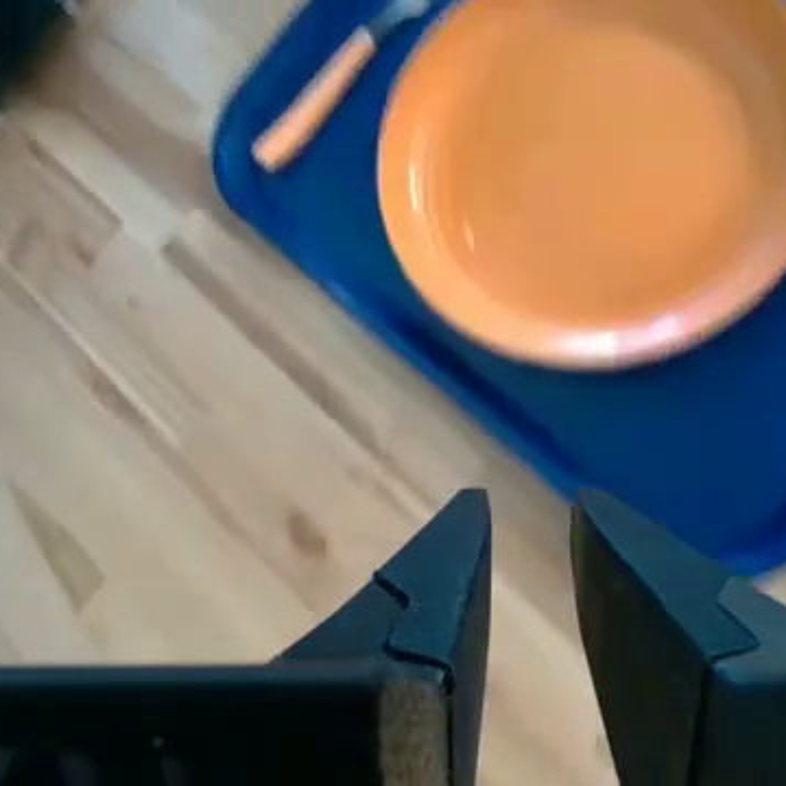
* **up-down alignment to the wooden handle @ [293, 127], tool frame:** up: 6 cm
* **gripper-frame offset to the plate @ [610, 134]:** right: 7 cm, up: 5 cm, forward: 35 cm
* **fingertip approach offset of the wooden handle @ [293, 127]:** 41 cm
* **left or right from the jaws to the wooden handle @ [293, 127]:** left
